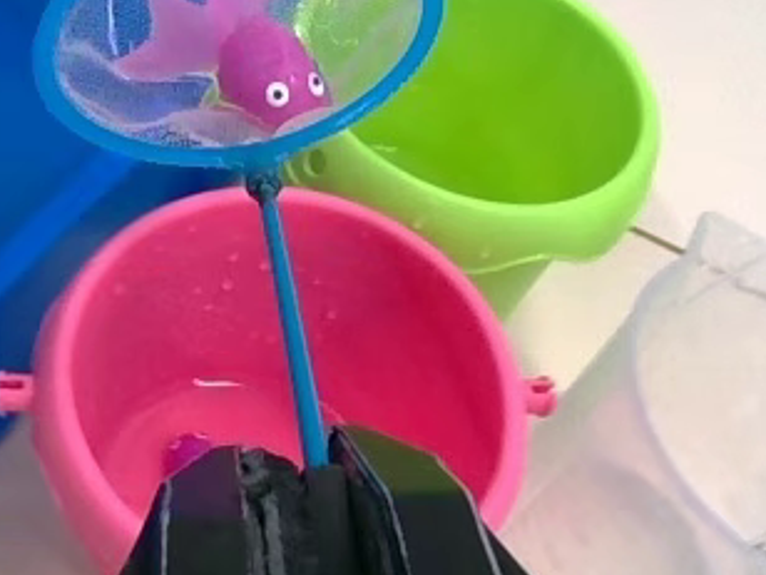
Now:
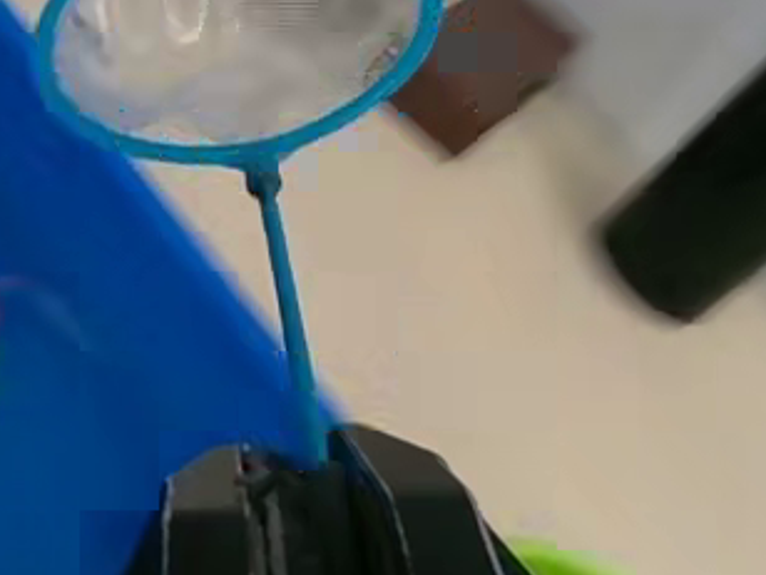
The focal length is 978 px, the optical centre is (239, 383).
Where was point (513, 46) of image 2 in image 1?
out of view
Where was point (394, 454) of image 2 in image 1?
on the gripper
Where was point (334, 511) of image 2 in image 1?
on the gripper
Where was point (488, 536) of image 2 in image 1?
on the gripper
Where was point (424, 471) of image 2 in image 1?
on the gripper
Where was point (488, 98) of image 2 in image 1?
out of view
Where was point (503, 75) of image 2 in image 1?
out of view
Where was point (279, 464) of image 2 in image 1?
on the gripper
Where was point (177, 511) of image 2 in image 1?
on the gripper
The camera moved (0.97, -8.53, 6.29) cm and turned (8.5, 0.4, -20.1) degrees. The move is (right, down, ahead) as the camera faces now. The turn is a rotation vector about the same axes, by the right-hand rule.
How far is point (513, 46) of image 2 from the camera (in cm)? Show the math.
Same point in image 1: out of view, so can't triangulate
Depth by eye ≈ 55.5 cm
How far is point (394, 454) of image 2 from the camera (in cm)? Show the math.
Same point in image 1: it moves with the camera, so can't triangulate
Depth by eye ≈ 8.4 cm
